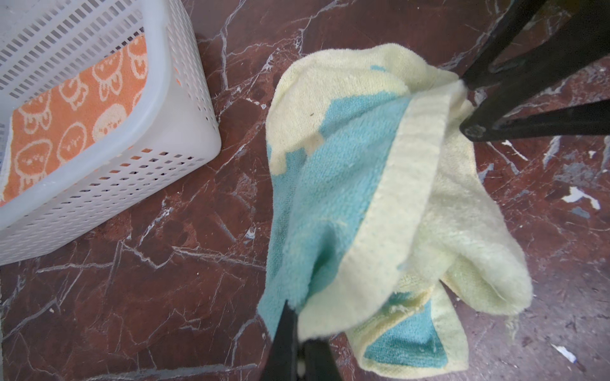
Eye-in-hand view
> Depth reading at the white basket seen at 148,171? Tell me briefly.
It's about 0.179 m away.
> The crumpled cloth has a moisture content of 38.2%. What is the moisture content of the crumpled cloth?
The crumpled cloth's moisture content is 38.2%.
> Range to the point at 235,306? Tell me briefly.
It's about 0.189 m away.
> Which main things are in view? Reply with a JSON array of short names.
["white basket", "orange patterned towel", "blue and cream towel", "black gripper", "reddish-brown veined floor"]
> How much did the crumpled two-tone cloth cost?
The photo doesn't show what the cloth cost.
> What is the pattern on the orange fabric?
Pale cartoon animal figures
